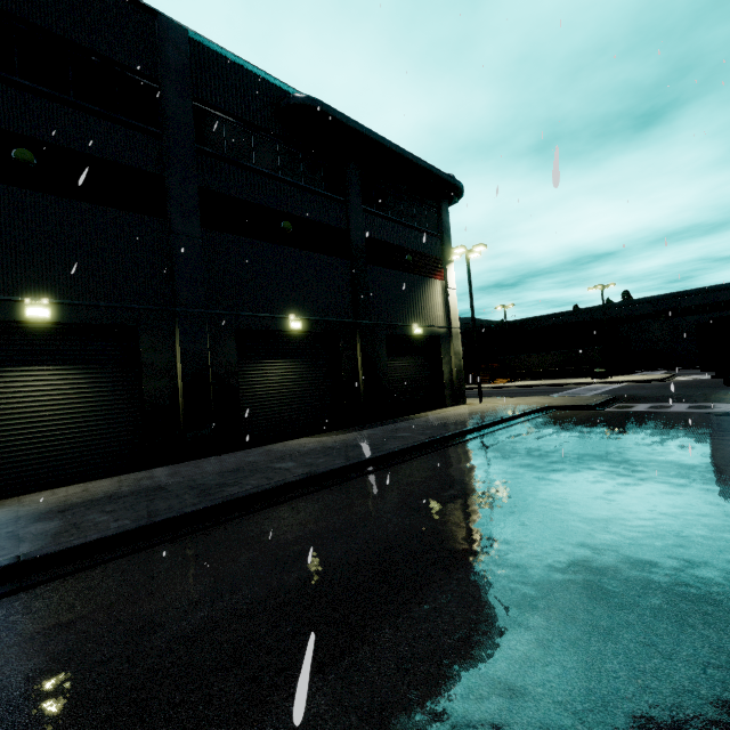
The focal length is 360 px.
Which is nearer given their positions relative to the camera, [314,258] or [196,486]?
[196,486]

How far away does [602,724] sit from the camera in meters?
2.45

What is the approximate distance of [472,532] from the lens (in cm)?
552

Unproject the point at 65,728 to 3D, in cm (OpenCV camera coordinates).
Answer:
(-227, 275, 276)

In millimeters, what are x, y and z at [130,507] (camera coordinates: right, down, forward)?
(-4699, 2847, 7316)

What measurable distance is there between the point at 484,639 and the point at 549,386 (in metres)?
39.3

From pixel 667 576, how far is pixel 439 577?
2.48 meters

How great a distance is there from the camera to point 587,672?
2875 millimetres

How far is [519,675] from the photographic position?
114 inches

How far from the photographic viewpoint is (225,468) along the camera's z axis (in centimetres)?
1020

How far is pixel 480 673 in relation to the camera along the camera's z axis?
2.95m

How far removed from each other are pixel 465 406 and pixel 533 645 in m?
19.2

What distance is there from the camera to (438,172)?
2123 cm

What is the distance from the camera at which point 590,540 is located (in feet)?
16.3

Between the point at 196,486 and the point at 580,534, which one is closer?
the point at 580,534

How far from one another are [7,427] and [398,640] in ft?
36.7

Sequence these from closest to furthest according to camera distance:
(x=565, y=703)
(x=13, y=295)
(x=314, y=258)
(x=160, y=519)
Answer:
(x=565, y=703)
(x=160, y=519)
(x=13, y=295)
(x=314, y=258)

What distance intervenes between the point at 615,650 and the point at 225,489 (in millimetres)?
7147

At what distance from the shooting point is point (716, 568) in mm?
4098

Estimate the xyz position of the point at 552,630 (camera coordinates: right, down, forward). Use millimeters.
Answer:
(1728, 2442, 3361)

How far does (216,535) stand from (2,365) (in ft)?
26.2

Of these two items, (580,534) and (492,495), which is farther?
(492,495)

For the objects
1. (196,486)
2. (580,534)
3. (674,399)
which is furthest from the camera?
(674,399)
